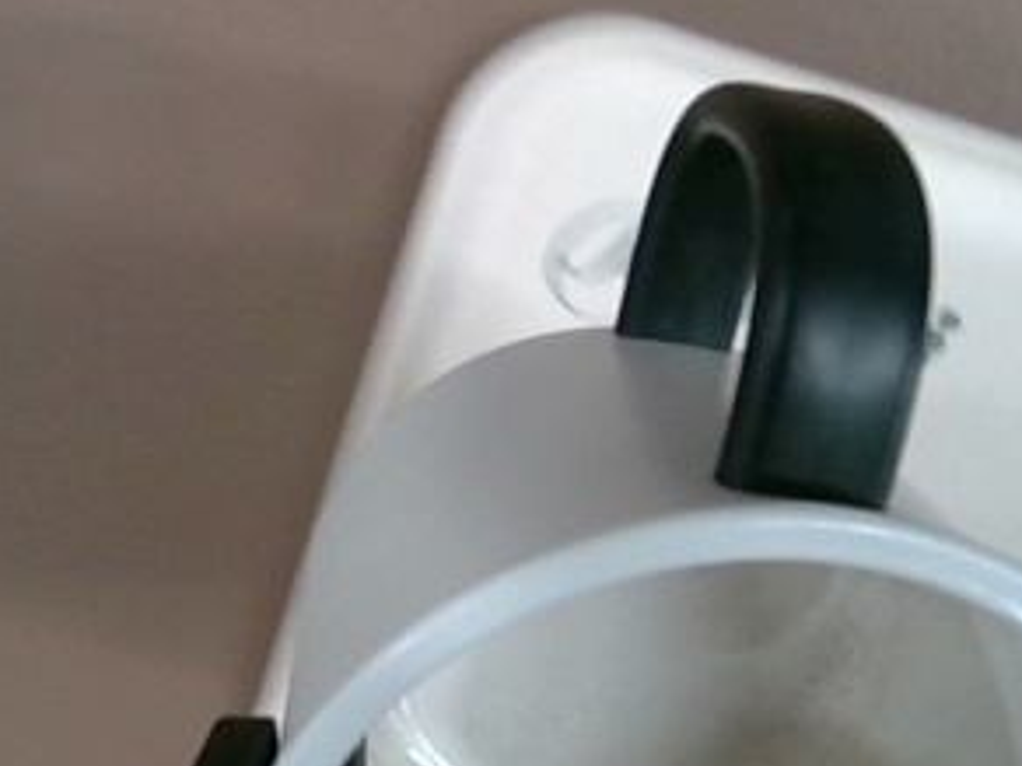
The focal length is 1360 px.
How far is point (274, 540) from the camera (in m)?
0.312
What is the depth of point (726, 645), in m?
0.187
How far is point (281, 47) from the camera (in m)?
0.287
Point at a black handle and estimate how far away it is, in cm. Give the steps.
Location: (789, 194)
Edge pixels: (736, 488), (825, 100)
Apparent size = sqrt((825 - 736)^2 + (488 - 100)^2) = 398 px
True size: about 3.7 cm
Distance from the camera = focal length * true size / apparent size = 1360 * 3.7 / 398 = 12.6 cm
